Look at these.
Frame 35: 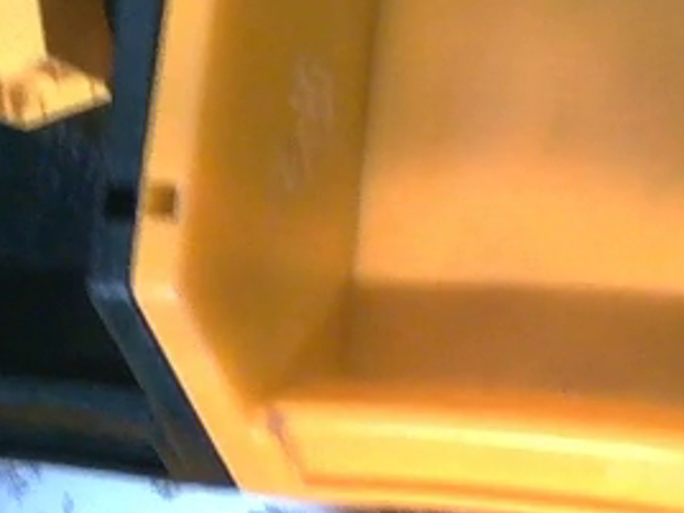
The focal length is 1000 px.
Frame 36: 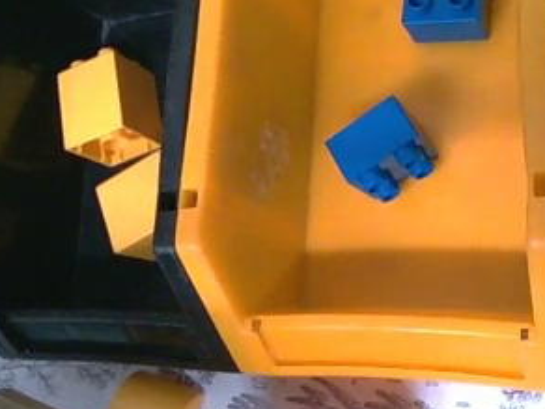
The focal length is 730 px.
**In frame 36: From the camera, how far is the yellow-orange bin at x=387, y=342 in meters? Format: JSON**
{"answer_m": 0.240}

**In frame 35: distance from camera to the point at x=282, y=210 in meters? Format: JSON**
{"answer_m": 0.210}

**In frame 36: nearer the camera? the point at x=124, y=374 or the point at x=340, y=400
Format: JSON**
{"answer": "point at x=340, y=400"}

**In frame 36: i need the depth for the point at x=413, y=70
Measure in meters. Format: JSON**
{"answer_m": 0.297}

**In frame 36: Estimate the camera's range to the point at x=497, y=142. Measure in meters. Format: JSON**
{"answer_m": 0.275}

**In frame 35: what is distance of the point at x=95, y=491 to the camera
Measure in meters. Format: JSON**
{"answer_m": 0.273}

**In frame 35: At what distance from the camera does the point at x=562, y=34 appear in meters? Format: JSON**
{"answer_m": 0.234}

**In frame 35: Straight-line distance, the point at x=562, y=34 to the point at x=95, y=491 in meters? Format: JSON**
{"answer_m": 0.167}

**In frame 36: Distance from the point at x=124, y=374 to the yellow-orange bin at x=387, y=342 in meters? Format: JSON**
{"answer_m": 0.146}

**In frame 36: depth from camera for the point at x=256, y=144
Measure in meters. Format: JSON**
{"answer_m": 0.270}

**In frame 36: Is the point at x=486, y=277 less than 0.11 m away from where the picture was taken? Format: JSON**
{"answer": false}

